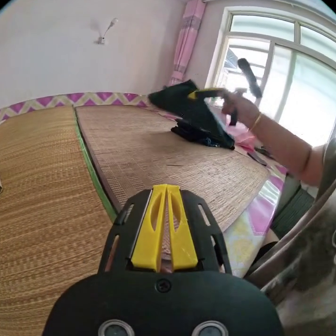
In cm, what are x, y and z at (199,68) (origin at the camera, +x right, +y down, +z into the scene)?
(61.1, -196.9, 219.5)

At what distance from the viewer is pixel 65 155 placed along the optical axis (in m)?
0.528

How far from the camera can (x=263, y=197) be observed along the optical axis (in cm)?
60.7

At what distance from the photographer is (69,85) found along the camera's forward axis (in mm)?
1660

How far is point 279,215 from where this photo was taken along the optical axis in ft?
5.002

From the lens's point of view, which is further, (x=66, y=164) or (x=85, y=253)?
(x=66, y=164)

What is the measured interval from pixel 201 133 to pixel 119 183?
83.2 cm

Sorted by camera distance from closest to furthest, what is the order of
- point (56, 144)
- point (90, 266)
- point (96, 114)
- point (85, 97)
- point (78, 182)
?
point (90, 266) → point (78, 182) → point (56, 144) → point (96, 114) → point (85, 97)

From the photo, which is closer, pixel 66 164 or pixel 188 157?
pixel 66 164

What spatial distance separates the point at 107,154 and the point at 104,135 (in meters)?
0.291

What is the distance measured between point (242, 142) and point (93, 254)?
5.747 ft

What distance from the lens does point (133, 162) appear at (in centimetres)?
60.2

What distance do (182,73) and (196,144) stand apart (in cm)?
223.3

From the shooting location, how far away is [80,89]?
184.2 centimetres

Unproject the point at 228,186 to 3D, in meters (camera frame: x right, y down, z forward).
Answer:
(0.299, 0.083, 0.616)

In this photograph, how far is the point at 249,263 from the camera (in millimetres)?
288

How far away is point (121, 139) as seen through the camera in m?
0.824

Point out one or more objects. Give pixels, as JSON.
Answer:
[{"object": "window", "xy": [307, 81]}, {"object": "straw mat", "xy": [34, 217]}]
